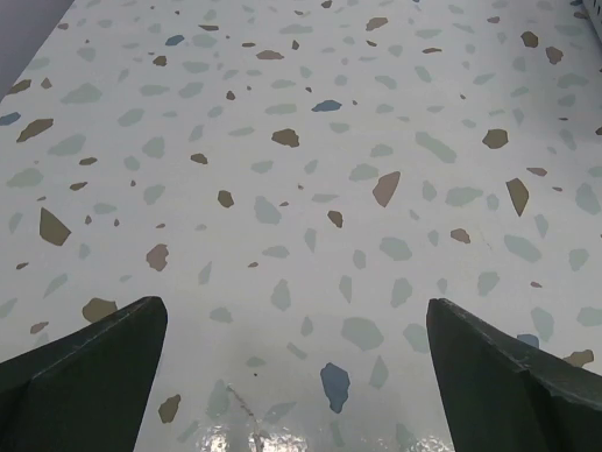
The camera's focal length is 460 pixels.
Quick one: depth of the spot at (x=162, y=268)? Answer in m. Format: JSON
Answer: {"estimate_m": 0.242}
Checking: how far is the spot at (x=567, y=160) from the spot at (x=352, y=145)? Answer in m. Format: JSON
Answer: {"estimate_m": 0.129}
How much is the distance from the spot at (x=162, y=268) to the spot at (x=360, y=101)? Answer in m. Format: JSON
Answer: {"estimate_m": 0.167}
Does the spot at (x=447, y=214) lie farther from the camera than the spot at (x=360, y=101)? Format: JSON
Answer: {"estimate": false}
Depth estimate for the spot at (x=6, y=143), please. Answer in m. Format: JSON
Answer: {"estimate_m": 0.308}
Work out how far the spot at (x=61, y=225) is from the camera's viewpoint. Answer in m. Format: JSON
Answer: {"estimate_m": 0.265}
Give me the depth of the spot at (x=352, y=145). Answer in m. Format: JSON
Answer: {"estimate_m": 0.283}
